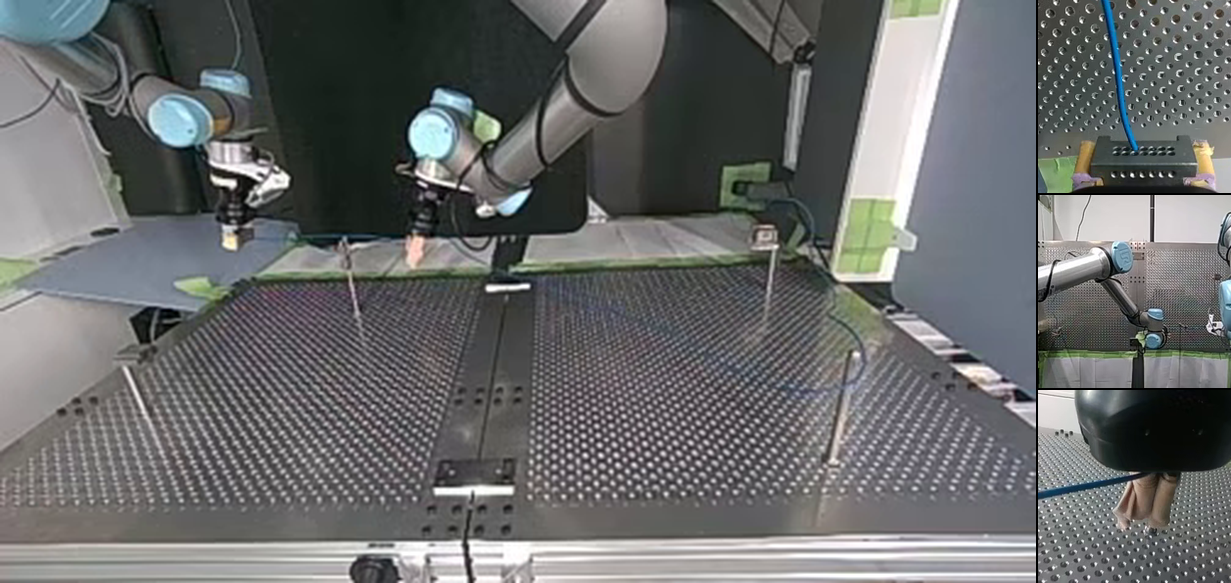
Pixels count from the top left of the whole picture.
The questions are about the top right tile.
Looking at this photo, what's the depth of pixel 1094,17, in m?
0.292 metres
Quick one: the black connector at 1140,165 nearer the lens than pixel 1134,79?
yes
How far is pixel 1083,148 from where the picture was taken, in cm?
11.9 centimetres
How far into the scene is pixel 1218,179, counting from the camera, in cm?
41.2 centimetres
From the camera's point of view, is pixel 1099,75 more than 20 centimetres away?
yes
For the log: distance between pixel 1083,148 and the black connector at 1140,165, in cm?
2.6 centimetres
